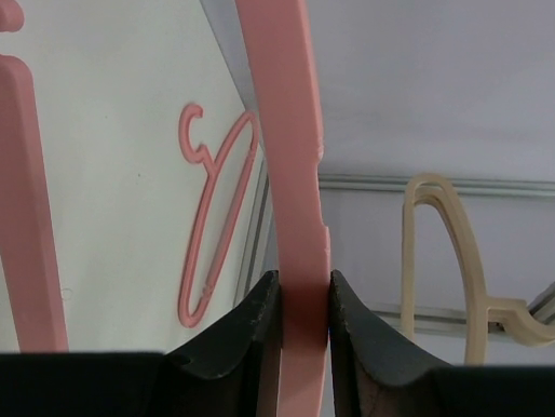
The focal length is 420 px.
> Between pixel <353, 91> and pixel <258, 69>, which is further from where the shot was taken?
pixel <353, 91>
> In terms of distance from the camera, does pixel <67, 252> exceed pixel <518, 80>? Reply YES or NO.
NO.
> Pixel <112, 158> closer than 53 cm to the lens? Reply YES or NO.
YES.
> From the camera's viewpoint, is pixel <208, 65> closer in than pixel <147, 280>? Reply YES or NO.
NO.
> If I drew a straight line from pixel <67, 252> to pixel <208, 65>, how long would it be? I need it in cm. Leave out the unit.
35.9
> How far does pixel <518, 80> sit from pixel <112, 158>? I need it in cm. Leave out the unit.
60.4
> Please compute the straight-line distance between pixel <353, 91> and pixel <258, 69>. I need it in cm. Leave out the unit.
66.0
